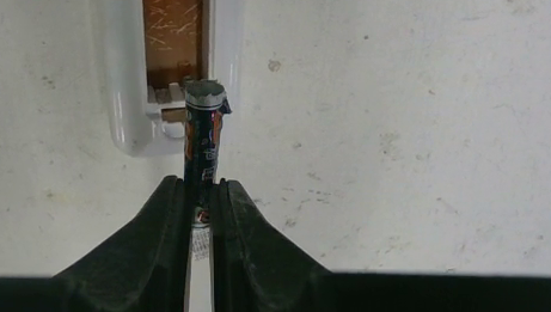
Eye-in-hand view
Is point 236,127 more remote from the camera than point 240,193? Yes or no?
Yes.
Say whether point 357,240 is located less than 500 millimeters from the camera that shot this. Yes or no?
Yes.
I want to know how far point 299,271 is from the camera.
Roughly 83 millimeters.
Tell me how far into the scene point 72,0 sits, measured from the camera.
Roughly 168 millimeters.
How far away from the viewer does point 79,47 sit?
Roughly 178 millimeters.
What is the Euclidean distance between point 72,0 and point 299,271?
Roughly 132 millimeters.
